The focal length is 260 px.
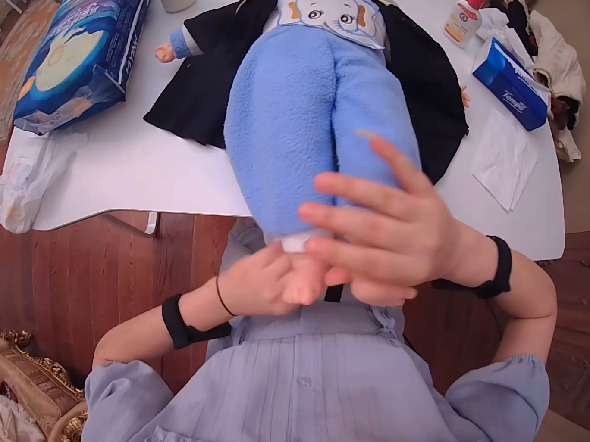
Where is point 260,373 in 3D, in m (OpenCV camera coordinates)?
(-0.031, 0.151, 0.228)

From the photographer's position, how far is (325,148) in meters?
0.22

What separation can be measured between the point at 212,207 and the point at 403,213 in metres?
0.23

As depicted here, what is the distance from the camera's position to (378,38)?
25.7 centimetres

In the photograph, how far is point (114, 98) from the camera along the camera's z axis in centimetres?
28.3

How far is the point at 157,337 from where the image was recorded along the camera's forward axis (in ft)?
0.87

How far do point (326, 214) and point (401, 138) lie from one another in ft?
0.31

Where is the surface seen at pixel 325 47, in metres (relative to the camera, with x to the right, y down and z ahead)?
(0.032, -0.164, 0.210)

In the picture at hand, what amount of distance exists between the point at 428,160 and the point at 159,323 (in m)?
0.39

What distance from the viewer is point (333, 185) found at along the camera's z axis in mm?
167

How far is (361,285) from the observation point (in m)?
0.19

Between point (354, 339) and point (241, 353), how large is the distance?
124 mm

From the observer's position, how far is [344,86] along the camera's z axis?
0.21 metres

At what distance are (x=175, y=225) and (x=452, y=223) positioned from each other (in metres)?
1.07

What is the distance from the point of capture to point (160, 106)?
0.31 metres

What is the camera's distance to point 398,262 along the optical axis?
16.3cm

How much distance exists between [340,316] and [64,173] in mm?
488

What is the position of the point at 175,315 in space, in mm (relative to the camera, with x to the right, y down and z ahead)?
(-141, 114, 278)
